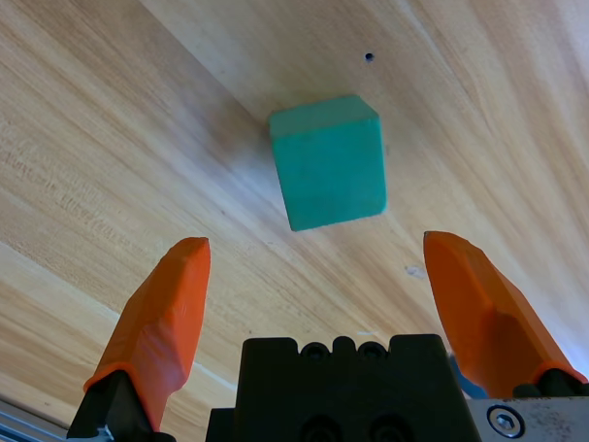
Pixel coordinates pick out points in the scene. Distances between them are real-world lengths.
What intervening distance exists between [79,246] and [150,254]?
0.121 ft

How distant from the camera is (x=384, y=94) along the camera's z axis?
0.564 feet

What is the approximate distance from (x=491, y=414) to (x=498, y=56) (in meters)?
0.155

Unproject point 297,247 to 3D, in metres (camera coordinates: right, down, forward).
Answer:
(0.002, 0.014, 0.208)

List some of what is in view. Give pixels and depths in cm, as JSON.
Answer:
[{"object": "green cube", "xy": [327, 161], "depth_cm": 14.2}]

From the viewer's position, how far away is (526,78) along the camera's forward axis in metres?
0.172

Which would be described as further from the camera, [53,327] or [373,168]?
[53,327]

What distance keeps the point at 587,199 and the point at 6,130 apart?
0.953ft

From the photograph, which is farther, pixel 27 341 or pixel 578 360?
pixel 578 360

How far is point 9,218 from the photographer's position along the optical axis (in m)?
0.189

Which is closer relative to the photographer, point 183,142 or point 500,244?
point 183,142

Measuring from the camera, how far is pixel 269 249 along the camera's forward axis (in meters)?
0.208

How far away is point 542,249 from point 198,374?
0.746 feet

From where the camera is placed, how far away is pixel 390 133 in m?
0.181

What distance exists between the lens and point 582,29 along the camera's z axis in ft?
0.536

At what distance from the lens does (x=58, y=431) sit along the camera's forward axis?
0.264 metres

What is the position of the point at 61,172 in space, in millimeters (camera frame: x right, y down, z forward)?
(-110, -23, 180)

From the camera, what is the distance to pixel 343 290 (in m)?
0.225
